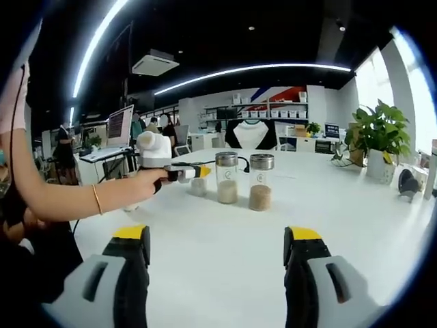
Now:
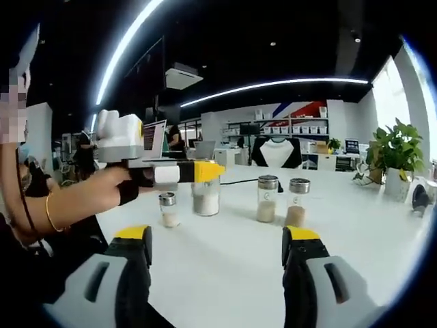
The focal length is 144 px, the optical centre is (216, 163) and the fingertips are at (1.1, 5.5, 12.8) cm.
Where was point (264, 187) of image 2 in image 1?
[222, 164]
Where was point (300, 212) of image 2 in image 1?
[265, 191]
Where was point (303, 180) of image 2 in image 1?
[265, 155]
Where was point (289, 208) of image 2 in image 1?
[253, 187]
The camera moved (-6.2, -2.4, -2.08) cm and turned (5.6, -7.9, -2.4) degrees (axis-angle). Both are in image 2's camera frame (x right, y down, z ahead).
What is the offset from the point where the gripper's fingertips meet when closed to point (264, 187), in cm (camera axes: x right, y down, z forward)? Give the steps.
In image 1: (222, 164)
Lens distortion: too large to triangulate
Depth by eye ≈ 34.3 cm
Right of the camera ≈ 12.0 cm
Down from the camera ≈ 6.0 cm
Offset = (right, down, depth) − fingertips = (12.0, 6.0, 34.3) − (1.1, 5.5, 12.8) = (10.9, 0.5, 21.5) cm
Between the fingers? no
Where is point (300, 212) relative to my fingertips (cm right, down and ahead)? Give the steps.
In image 1: (265, 191)
Lens distortion: too large to triangulate
Depth by eye ≈ 29.3 cm
Right of the camera ≈ 20.2 cm
Down from the camera ≈ 11.8 cm
Offset = (right, down, depth) − fingertips = (20.2, 11.8, 29.3) − (1.1, 5.5, 12.8) = (19.1, 6.3, 16.5) cm
Between the fingers? no
